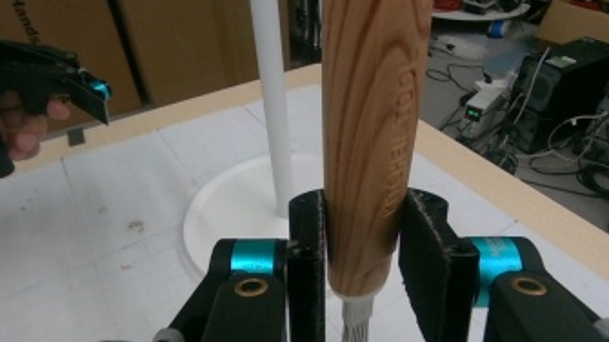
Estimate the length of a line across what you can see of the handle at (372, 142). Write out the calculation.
True size ≈ 2.0 cm
Edges: (324, 140), (413, 145)
Size in pixels = √((413 − 324)² + (145 − 140)²) = 89 px
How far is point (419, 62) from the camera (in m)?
0.077
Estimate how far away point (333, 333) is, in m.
0.319
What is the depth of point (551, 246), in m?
0.388
